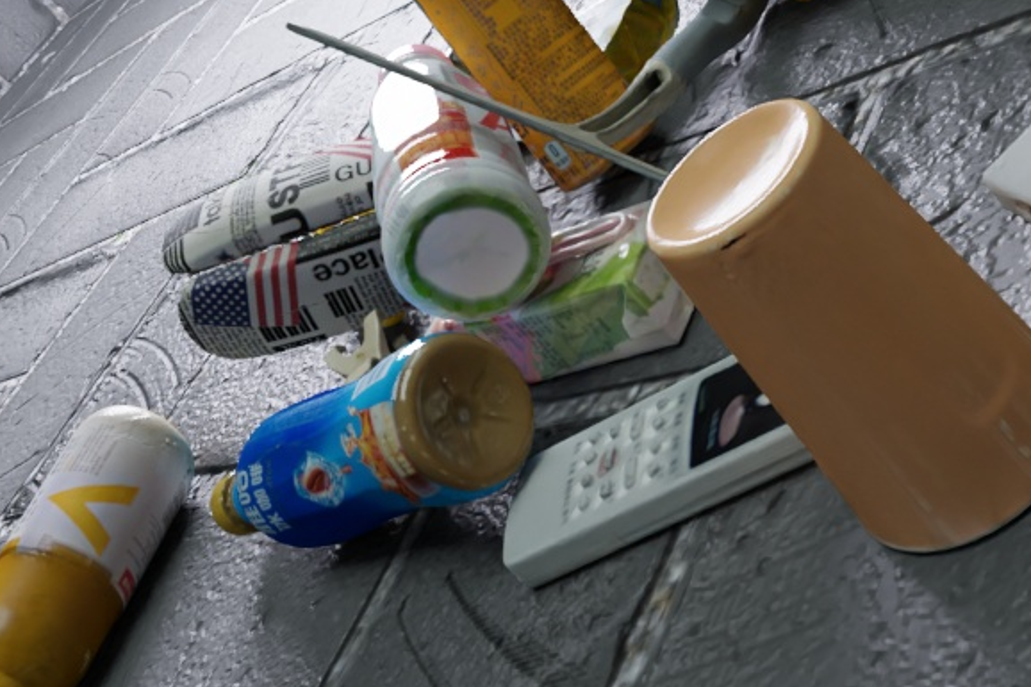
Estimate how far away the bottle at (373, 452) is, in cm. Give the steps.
Edges: (226, 532), (526, 383)
Actual size ≈ 14.2 cm
Size in the image = √((526 - 226)² + (532 - 383)²) = 335 px
Focal length ≈ 1640 px
Depth = focal length · actual size / size in the image = 1640 · 14.2 / 335 = 69.5 cm
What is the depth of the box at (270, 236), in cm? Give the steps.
Edges: (164, 266), (373, 209)
Actual size ≈ 10.9 cm
Size in the image = √((373 - 164)² + (266 - 209)²) = 217 px
Depth = focal length · actual size / size in the image = 1640 · 10.9 / 217 = 82.4 cm
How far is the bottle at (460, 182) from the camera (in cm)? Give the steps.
Edges: (435, 47), (479, 320)
Actual size ≈ 12.2 cm
Size in the image = √((479 - 435)² + (320 - 47)²) = 277 px
Depth = focal length · actual size / size in the image = 1640 · 12.2 / 277 = 72.2 cm
